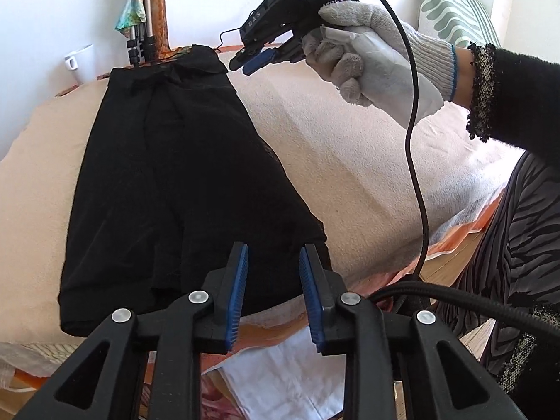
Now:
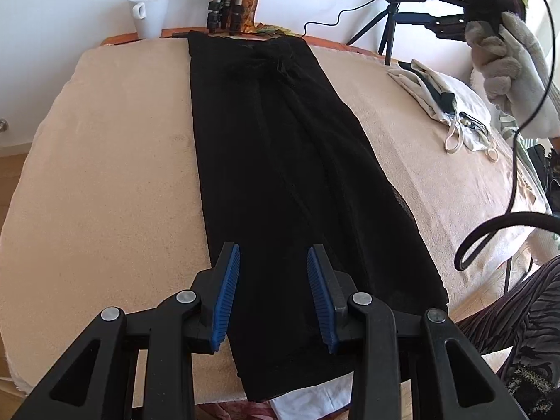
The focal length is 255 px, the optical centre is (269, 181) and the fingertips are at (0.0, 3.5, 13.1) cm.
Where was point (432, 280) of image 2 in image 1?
[298, 222]
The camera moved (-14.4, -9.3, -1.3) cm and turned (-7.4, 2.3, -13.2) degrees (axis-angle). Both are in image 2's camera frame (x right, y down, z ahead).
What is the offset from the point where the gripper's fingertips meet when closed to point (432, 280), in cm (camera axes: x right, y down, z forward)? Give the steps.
In image 1: (298, 222)
Lens distortion: too large to triangulate
Estimated depth ≈ 19.6 cm
Right of the camera ≈ 15.8 cm
Down from the camera ≈ 9.6 cm
Offset = (right, down, depth) - fingertips = (15.8, 9.6, 19.6) - (0.0, 3.5, 13.1) = (15.8, 6.1, 6.5) cm
Is that point where the fingertips would close? no
